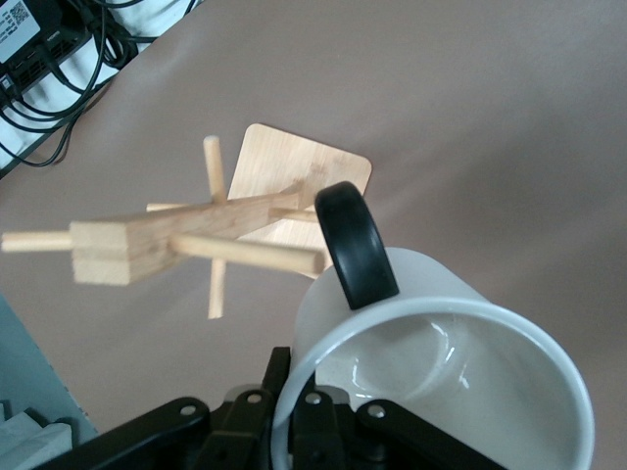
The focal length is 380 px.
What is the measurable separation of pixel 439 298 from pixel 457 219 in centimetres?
36.9

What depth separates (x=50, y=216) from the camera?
0.542 meters

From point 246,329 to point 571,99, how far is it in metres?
0.479

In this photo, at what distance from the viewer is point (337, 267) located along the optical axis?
0.369 feet

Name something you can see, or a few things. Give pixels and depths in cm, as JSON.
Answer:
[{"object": "black handle", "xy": [354, 246], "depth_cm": 11.0}, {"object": "peg", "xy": [250, 253], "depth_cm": 15.4}]

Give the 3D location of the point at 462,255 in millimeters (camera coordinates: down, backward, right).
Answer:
(19, -457, 176)

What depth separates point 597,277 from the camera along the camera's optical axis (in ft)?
1.429

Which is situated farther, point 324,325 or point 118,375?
point 118,375

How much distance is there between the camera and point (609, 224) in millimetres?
425

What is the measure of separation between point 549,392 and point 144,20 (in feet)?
1.908

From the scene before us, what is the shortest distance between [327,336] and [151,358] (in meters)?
0.523

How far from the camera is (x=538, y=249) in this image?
44.1 centimetres

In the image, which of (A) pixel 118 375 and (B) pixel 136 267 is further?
(A) pixel 118 375

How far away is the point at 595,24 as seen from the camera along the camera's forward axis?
0.398 m

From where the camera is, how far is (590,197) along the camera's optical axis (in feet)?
1.391

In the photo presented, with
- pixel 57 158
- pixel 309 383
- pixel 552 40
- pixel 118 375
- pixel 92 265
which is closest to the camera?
pixel 309 383

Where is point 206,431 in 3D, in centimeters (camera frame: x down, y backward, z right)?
(5.6, -10.9, -3.2)

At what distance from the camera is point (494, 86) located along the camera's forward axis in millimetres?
423
